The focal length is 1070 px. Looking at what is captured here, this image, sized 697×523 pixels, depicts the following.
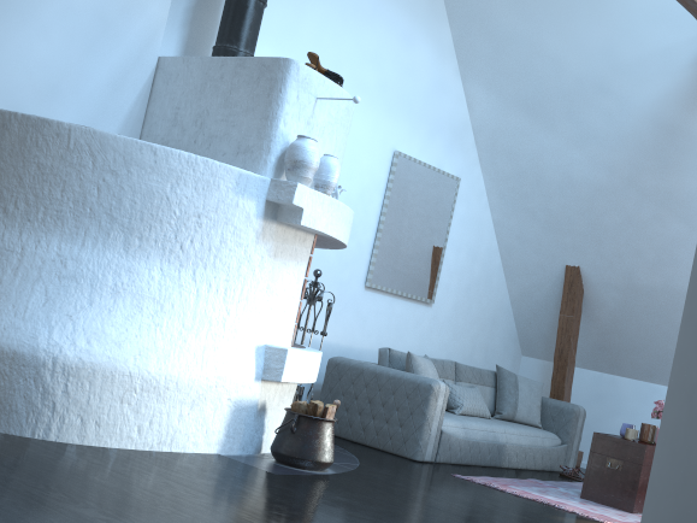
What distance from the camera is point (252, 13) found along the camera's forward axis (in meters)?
7.13

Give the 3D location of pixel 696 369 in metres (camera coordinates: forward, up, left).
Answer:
(2.58, -0.26, -0.85)

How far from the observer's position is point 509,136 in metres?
9.67

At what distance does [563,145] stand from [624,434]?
108 inches

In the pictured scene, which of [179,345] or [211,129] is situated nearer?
[179,345]

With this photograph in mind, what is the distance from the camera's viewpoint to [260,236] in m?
6.18

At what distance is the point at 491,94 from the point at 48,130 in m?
4.87

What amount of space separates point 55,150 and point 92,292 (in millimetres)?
794

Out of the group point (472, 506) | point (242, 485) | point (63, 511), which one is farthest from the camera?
point (472, 506)

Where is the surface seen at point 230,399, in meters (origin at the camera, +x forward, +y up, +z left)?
(6.06, -0.78, 0.67)

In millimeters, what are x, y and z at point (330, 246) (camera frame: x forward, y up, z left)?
(7389, 104, 123)

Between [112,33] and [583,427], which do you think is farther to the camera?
[583,427]

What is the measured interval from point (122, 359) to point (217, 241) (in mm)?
905

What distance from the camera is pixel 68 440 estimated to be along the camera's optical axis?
5300 millimetres

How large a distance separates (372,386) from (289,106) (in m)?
2.68

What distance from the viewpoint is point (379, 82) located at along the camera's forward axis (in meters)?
8.89

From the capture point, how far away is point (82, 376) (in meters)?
5.32

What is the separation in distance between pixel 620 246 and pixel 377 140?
2.42 meters

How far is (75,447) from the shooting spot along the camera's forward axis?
521 centimetres

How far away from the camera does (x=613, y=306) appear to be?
9.89m

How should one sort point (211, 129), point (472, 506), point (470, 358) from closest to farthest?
1. point (472, 506)
2. point (211, 129)
3. point (470, 358)

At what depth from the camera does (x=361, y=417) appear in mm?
8140

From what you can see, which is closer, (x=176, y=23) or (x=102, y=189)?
(x=102, y=189)
